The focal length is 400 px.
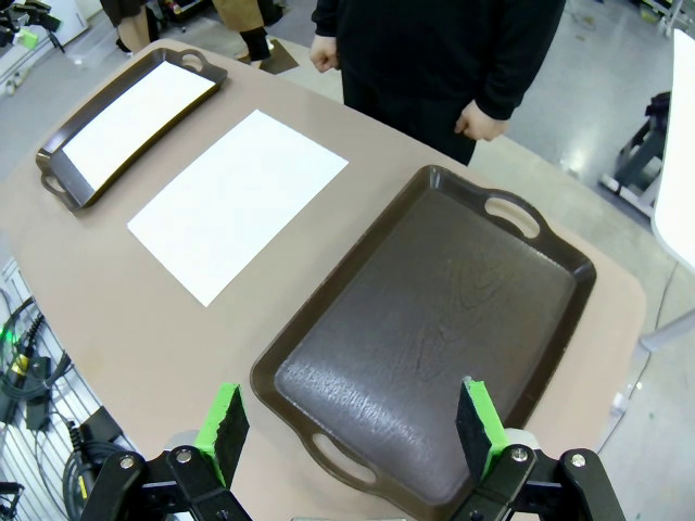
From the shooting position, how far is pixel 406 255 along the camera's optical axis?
455mm

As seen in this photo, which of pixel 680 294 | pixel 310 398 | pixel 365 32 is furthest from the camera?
pixel 680 294

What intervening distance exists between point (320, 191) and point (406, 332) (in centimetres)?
21.1

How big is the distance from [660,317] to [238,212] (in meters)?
1.506

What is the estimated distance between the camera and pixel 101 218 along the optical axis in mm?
526

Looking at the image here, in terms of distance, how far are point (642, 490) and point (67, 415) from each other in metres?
1.587

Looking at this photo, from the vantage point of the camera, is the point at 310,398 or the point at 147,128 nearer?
the point at 310,398

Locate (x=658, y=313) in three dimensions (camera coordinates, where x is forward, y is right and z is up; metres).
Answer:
(1.139, 1.207, -0.151)

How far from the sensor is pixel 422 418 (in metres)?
0.386

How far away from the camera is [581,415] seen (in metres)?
0.366

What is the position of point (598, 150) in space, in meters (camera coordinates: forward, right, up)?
(1.450, 1.168, 0.553)

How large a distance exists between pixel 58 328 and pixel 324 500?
16.43 inches

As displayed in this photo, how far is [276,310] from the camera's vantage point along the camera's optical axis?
1.443 feet

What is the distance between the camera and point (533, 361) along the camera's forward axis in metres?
0.395

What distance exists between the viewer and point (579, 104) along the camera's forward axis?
157.4 cm

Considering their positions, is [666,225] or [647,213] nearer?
[666,225]

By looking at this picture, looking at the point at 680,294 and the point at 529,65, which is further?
the point at 680,294

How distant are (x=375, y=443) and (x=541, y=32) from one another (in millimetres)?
564

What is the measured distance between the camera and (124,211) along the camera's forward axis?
525 mm

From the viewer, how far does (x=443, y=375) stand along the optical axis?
15.91 inches

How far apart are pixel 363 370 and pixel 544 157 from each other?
1.492 meters

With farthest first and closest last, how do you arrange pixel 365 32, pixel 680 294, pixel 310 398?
pixel 680 294, pixel 365 32, pixel 310 398

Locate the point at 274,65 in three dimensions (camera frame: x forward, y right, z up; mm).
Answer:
(1792, -327, 1047)
